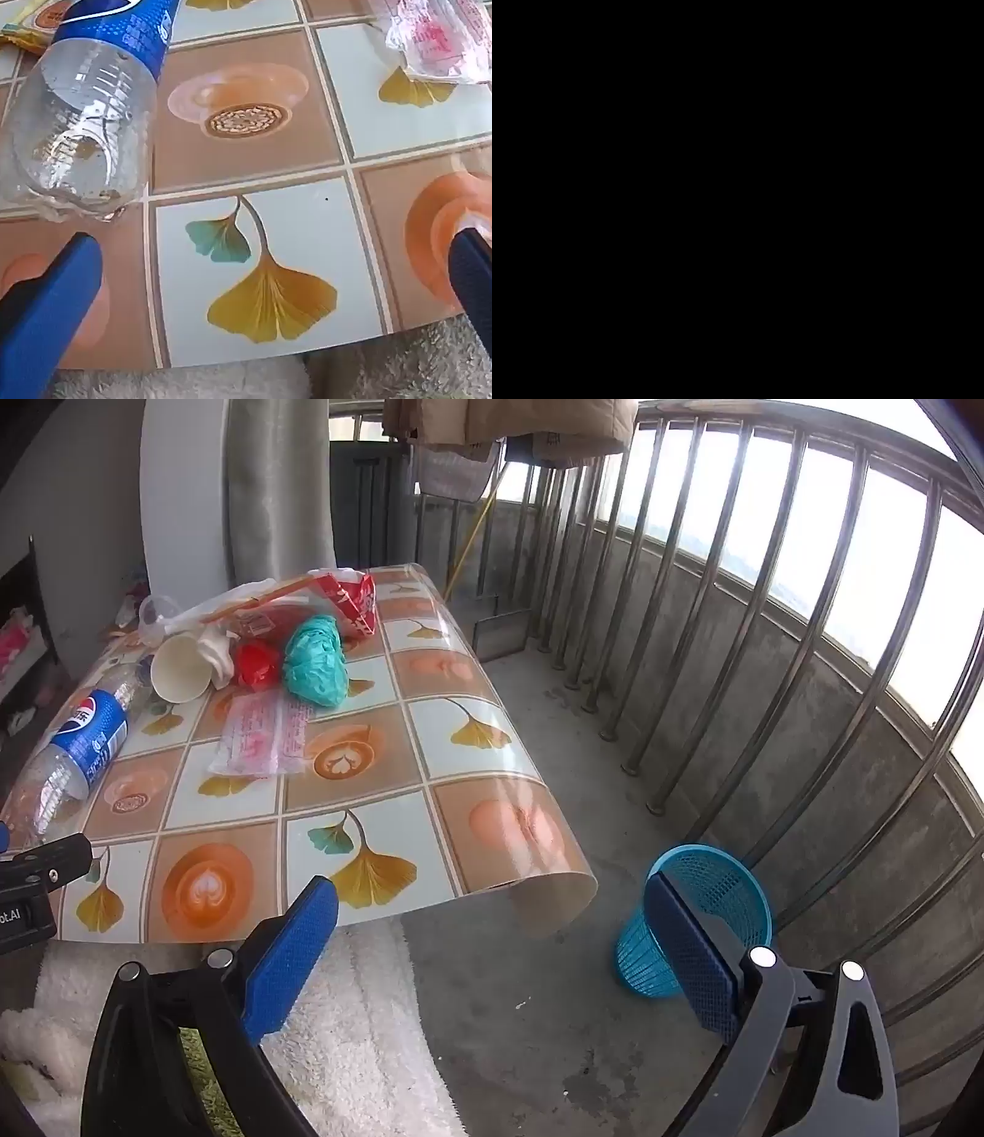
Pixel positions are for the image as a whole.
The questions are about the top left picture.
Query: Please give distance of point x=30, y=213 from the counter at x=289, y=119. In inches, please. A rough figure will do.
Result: 6 in
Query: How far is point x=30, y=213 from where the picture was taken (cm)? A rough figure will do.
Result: 21 cm
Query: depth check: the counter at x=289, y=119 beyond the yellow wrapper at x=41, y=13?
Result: no
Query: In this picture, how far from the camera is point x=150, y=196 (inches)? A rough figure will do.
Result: 8 in
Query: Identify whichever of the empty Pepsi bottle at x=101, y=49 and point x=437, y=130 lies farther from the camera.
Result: point x=437, y=130
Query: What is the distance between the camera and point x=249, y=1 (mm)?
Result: 257 mm
